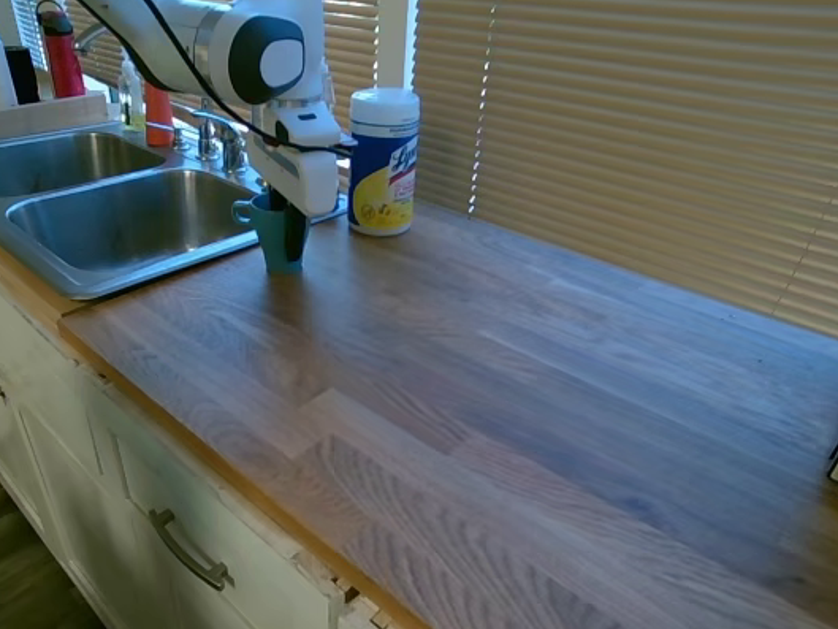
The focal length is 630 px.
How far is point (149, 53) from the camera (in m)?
0.645
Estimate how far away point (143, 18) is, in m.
0.625
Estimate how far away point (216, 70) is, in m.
0.612
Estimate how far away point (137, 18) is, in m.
0.618
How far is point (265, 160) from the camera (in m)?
0.811
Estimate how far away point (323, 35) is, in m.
0.694
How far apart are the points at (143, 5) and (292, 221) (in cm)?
28.9
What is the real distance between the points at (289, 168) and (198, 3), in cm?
20.0
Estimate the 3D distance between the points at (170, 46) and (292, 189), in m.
0.204
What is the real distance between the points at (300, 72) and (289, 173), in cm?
12.7
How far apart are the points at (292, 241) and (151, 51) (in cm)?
27.8
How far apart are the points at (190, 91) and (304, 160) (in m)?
0.140
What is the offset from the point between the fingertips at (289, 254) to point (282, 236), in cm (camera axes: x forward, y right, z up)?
0.1, -0.9, 2.4
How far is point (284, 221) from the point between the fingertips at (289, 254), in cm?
4.6
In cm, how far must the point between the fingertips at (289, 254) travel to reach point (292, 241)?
5.0
